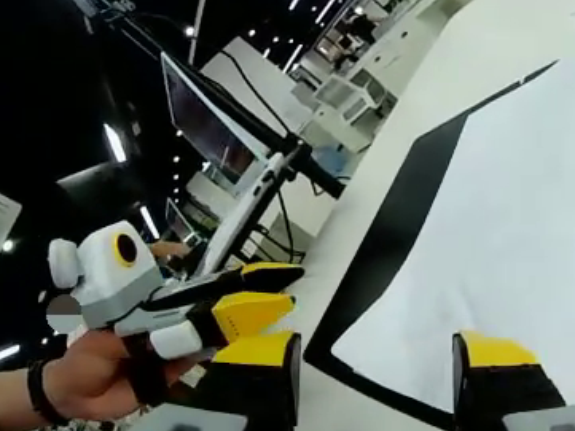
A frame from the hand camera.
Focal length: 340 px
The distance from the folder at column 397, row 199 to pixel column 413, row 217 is 0.063 m.
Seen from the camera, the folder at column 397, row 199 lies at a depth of 0.366 m.
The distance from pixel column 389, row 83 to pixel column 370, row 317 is 2.762 m.
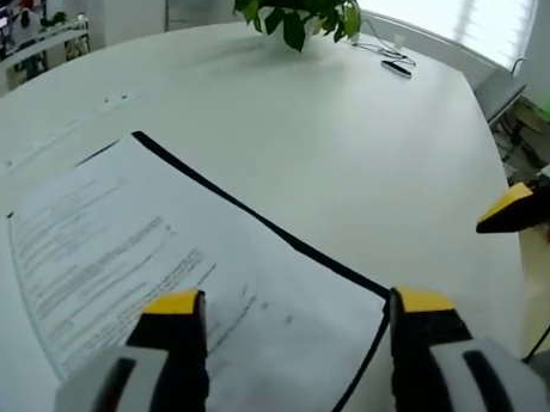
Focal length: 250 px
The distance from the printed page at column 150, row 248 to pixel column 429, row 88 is 0.753 m.
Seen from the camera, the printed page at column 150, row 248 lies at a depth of 0.160 m.
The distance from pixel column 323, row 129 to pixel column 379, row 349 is 0.260 m.
